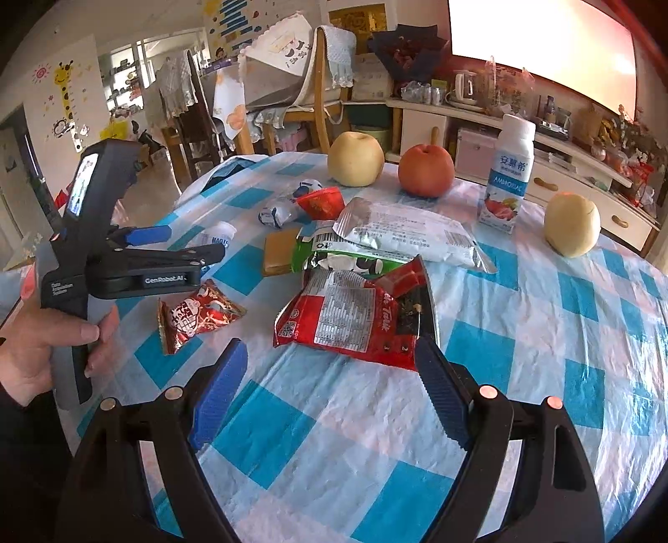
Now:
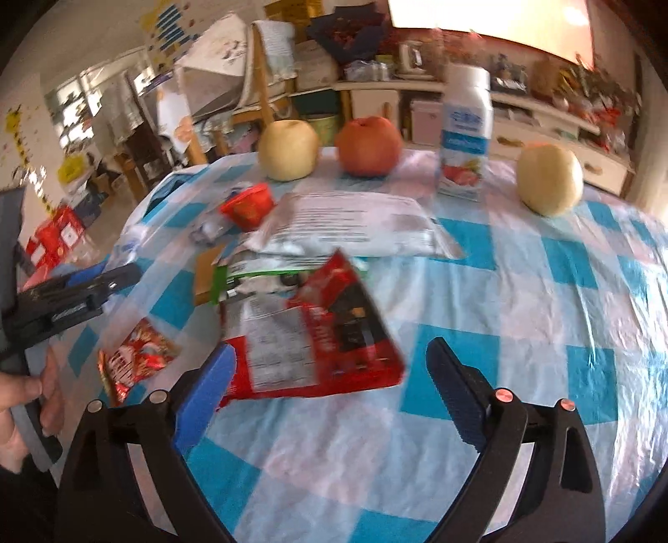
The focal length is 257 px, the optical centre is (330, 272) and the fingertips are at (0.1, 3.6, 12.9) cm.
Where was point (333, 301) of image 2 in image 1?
[402, 293]
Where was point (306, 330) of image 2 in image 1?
[373, 308]
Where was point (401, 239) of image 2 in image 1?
[451, 250]
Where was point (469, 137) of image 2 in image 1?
[512, 179]
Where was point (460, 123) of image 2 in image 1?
[506, 166]
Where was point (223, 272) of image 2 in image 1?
[308, 247]
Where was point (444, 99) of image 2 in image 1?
[496, 144]
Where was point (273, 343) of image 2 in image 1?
[344, 309]
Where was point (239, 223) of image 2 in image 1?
[311, 214]
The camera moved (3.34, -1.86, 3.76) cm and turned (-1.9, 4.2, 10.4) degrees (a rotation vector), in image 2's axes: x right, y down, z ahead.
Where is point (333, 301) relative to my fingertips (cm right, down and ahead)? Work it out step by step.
Match in image 1: (402, 293)
Lens distortion: small
Without the rotation = (402, 293) rotated by (1.9, -4.2, -10.4) degrees = (384, 273)
Shift in x = 384 - 333 = 51 px
Pixels from centre = 384 - 330 = 54 px
Depth = (focal length * move right - pixels from centre * move ahead) / shift = (257 * 3.34 - 54 * 3.76) / 51 = (858.38 - 203.04) / 51 = 655.34 / 51 = 12.8 cm
Right of the camera = (x - centre x) * depth / focal length = (333 - 330) * 12.8 / 257 = 0.1 cm
Down from the camera = (y - centre y) * depth / focal length = (301 - 272) * 12.8 / 257 = 1.4 cm
Offset = (right, down, depth) - fingertips = (0.1, 1.4, 12.8) - (0.1, 3.6, 12.9) = (0.0, -2.2, -0.1) cm
If I closed now, would that point be between the fingertips? no
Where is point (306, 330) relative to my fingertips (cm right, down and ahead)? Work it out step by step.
Match in image 1: (373, 308)
Lens distortion: small
Without the rotation = (373, 308) rotated by (1.9, -4.2, -10.4) degrees = (359, 293)
Shift in x = 359 - 306 = 53 px
Pixels from centre = 359 - 330 = 29 px
Depth = (focal length * move right - pixels from centre * move ahead) / shift = (257 * 3.34 - 29 * 3.76) / 53 = (858.38 - 109.04) / 53 = 749.34 / 53 = 14.1 cm
Right of the camera = (x - centre x) * depth / focal length = (306 - 330) * 14.1 / 257 = -1.3 cm
Down from the camera = (y - centre y) * depth / focal length = (330 - 272) * 14.1 / 257 = 3.2 cm
Offset = (right, down, depth) - fingertips = (-1.3, 3.2, 14.1) - (0.1, 3.6, 12.9) = (-1.4, -0.4, 1.2) cm
If I closed now, would that point be between the fingertips? maybe
